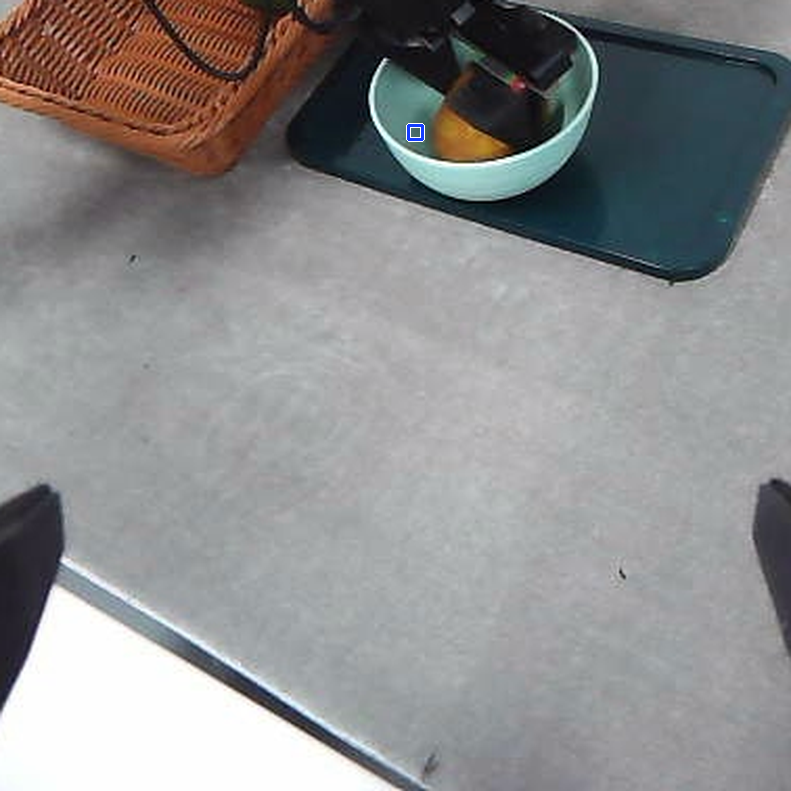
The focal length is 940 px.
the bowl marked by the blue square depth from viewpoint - 51.5 cm
